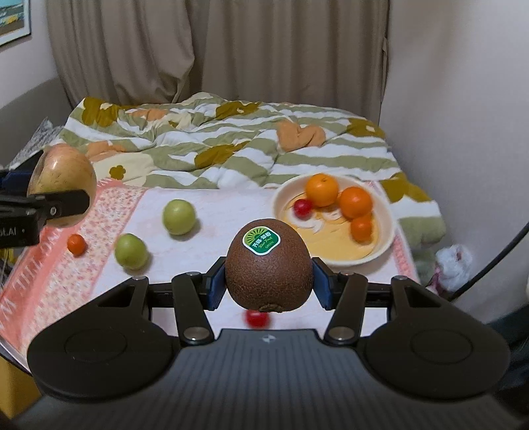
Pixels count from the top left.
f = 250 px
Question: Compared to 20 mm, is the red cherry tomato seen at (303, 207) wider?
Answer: Yes.

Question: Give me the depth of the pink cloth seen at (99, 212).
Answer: 406 mm.

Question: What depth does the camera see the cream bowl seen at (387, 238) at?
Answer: 337 mm.

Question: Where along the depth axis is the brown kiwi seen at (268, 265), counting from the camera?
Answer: 114 mm.

